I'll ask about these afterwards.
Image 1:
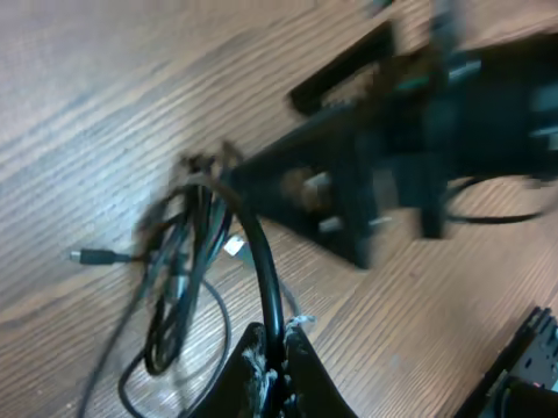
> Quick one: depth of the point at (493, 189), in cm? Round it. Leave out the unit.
52
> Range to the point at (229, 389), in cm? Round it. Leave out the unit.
6
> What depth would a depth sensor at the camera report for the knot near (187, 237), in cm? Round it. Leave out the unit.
32
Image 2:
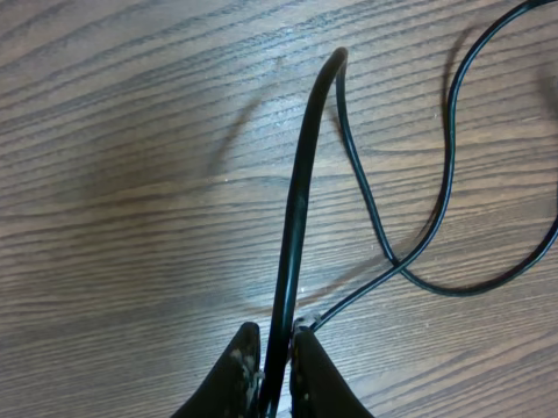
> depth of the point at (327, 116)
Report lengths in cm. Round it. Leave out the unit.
22
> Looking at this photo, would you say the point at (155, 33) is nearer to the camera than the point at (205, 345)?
Yes
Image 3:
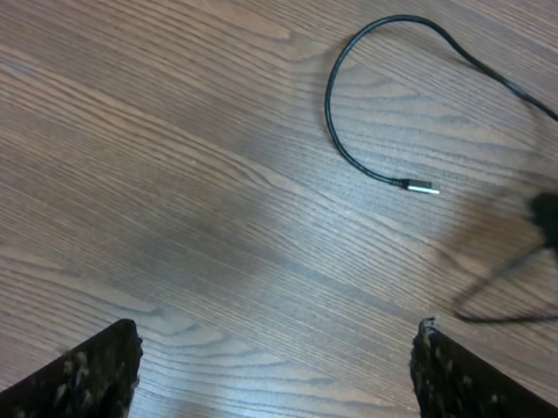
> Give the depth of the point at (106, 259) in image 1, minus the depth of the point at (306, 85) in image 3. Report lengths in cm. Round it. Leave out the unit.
-5
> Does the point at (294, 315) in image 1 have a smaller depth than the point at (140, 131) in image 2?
No
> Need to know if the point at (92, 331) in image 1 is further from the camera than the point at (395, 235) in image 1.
No
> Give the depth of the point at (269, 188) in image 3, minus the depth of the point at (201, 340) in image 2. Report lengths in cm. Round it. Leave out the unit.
11
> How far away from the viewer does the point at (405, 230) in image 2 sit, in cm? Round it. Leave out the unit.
25
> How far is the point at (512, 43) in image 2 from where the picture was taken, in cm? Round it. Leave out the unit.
23
